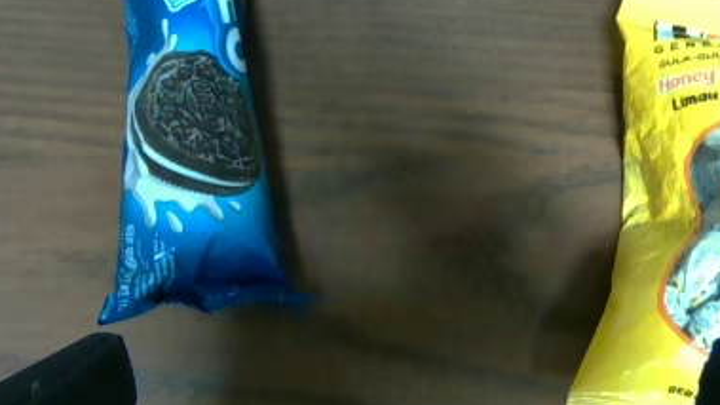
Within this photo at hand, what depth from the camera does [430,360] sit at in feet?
0.642

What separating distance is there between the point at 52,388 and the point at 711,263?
0.161 m

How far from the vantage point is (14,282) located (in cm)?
20.8

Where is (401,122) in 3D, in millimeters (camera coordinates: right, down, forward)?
(15, -29, 220)

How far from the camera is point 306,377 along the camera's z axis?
0.196m

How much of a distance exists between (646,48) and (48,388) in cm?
19.6

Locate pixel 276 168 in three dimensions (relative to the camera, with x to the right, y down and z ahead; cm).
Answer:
(-2.8, -1.2, 21.7)

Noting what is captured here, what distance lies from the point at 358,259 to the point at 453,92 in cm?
7.1

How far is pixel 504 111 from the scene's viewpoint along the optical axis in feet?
0.723

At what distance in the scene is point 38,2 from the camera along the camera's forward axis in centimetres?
24.1

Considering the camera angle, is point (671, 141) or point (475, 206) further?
point (475, 206)

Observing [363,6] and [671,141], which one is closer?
[671,141]

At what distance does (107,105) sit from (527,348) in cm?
16.7

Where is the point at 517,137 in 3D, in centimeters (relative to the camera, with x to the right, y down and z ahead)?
(5.7, -2.3, 21.7)

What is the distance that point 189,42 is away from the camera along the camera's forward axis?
185 mm

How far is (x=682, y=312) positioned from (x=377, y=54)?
13.5cm

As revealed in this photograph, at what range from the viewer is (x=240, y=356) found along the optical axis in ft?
0.650

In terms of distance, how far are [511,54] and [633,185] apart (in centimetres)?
6.6

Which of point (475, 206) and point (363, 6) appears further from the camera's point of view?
point (363, 6)

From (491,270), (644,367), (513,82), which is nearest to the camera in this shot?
(644,367)

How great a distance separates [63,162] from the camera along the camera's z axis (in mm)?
220

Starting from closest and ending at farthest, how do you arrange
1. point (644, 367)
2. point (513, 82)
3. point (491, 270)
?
point (644, 367), point (491, 270), point (513, 82)

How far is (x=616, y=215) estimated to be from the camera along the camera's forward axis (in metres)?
0.207
